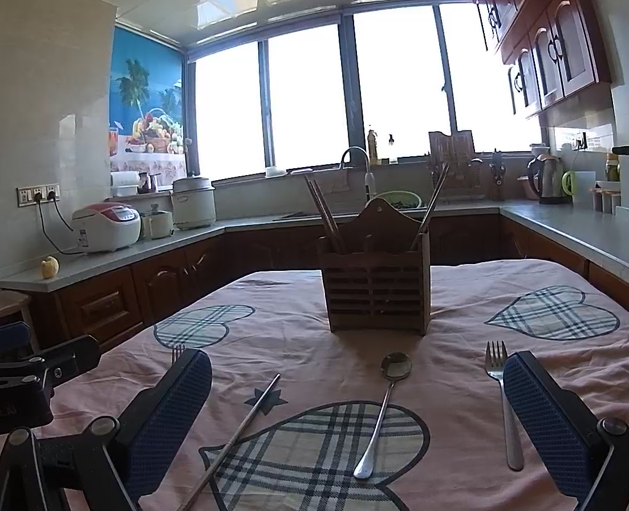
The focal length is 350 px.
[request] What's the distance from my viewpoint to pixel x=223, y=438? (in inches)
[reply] 11.3 inches
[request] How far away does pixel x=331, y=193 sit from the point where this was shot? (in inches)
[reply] 87.5 inches
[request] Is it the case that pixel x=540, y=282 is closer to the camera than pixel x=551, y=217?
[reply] yep
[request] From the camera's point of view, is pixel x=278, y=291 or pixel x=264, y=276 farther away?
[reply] pixel x=264, y=276
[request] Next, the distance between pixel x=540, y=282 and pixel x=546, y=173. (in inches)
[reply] 46.5 inches
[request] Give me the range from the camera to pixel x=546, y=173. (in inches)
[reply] 54.6 inches
